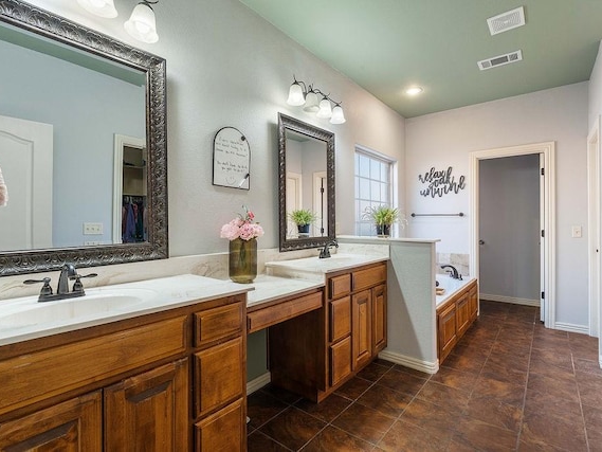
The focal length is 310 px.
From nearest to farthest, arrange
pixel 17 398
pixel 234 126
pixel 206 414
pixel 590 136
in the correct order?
pixel 17 398 → pixel 206 414 → pixel 234 126 → pixel 590 136

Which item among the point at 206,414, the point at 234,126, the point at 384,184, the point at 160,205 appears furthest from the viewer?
the point at 384,184

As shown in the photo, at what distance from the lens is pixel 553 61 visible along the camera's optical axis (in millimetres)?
2748

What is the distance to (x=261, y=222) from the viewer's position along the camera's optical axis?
7.50 feet

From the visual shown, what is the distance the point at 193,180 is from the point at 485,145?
138 inches

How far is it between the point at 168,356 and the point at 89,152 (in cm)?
103

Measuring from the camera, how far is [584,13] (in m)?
2.12

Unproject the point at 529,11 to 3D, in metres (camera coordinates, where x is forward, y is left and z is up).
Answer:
(2.10, -1.60, 1.50)

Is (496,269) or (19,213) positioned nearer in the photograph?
(19,213)

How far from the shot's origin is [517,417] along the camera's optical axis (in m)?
1.82

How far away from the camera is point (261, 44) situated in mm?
2285

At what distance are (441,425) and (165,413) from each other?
1.53m

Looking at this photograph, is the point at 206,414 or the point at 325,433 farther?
the point at 325,433

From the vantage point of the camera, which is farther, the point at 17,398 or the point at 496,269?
the point at 496,269

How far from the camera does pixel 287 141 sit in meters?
2.46

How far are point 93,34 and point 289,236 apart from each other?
64.2 inches

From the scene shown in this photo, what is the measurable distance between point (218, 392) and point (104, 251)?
0.84 meters

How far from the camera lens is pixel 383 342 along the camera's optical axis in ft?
8.58

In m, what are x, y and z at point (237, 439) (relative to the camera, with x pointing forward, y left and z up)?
(1.40, 0.28, -0.95)

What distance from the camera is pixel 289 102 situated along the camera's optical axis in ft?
7.92

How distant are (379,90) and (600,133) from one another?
2031mm

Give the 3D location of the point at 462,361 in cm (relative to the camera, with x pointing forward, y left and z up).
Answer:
(257, -138, -115)

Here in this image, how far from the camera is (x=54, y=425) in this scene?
3.03 ft
